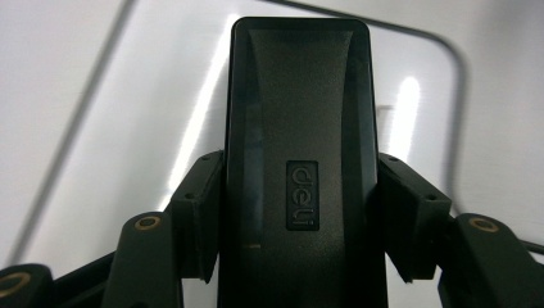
What is the distance between the camera and the black eraser block at pixel 298,159?
Answer:
3in.
Give the depth of the surface at 381,119 relative to the camera.
Answer:
5in.
Depth check: is the surface at 402,170 in front of the surface at 181,72 from the camera's point of view? (Y/N)
Answer:
Y.
Which is nearer in depth, the surface at 352,102 or the surface at 521,135?
Answer:
The surface at 352,102.
quick q: the surface at 131,190 under 9in from the cam? (Y/N)
Answer:
Y.
In this picture, how far from the camera is the surface at 90,196?
Answer:
5in.
